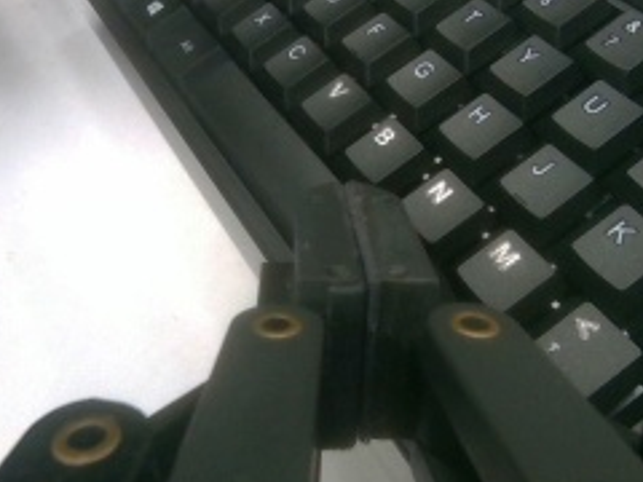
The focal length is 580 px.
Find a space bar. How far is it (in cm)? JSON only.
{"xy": [277, 167], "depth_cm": 13.9}
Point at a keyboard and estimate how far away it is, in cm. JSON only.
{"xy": [440, 36], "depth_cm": 14.3}
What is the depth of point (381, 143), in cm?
13.2
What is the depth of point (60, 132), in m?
0.19
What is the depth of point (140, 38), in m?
0.18
